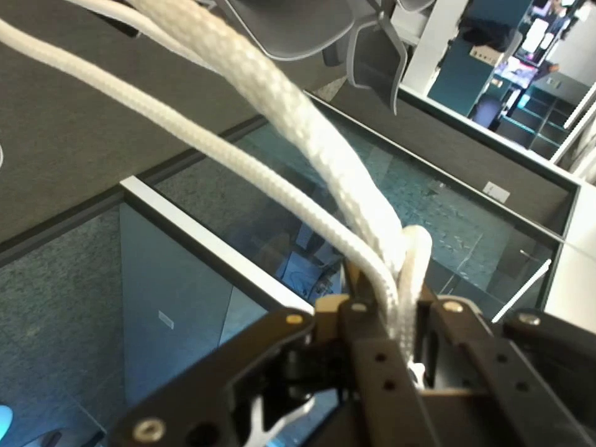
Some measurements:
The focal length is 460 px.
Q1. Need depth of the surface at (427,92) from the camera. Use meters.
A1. 4.52 meters.

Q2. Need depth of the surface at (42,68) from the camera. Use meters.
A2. 1.79 meters.

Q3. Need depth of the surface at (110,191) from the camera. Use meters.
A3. 2.53 meters.

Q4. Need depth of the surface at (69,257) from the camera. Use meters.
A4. 2.57 meters.

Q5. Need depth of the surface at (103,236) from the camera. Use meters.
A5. 2.70 meters.

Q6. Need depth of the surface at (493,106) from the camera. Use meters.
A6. 6.11 meters.

